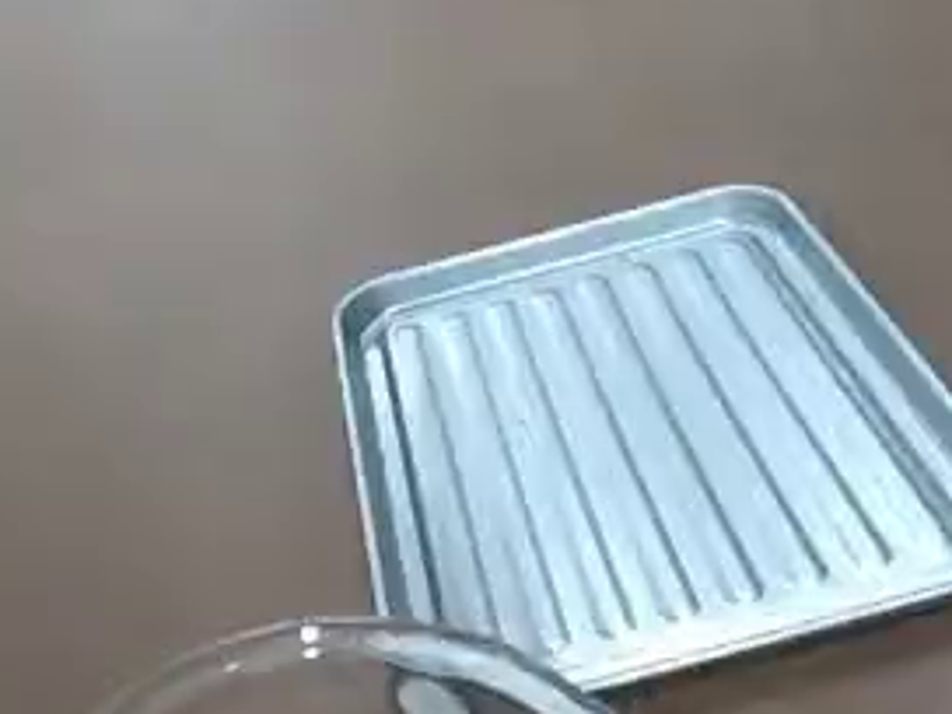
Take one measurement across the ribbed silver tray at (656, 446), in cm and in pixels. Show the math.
True size ~ 19.7 cm
Edge pixels: (365, 517), (930, 367)
Size in pixels = sqrt((930 - 365)**2 + (517 - 367)**2) = 585 px
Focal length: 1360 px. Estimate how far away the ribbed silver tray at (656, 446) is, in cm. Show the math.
Distance from the camera = focal length * true size / size in pixels = 1360 * 19.7 / 585 = 45.8 cm
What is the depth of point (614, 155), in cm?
66.3
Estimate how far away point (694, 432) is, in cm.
46.9
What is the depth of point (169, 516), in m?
0.509
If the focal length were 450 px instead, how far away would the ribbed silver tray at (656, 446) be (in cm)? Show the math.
Distance from the camera = focal length * true size / size in pixels = 450 * 19.7 / 585 = 15.2 cm
